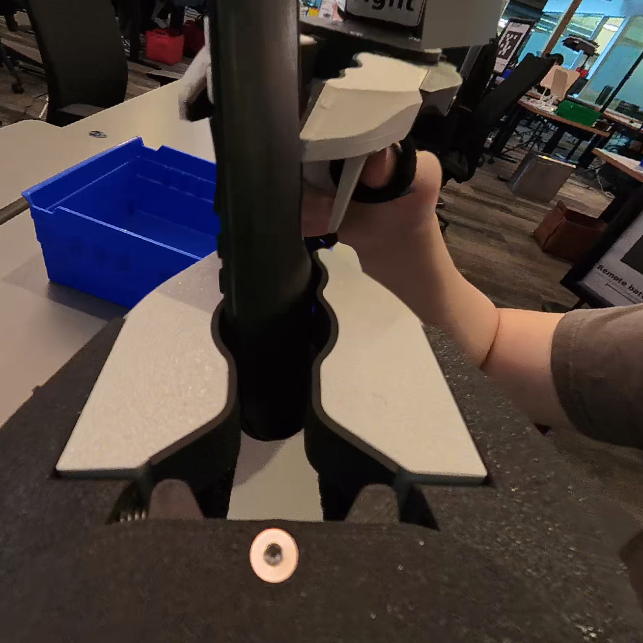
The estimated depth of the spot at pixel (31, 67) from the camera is 101 in.
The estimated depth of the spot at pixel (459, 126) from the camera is 84 in.
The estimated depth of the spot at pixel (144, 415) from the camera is 3 in.
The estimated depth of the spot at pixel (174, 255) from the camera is 13 in.
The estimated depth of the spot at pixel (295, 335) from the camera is 4 in.
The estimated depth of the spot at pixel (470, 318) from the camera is 13 in.
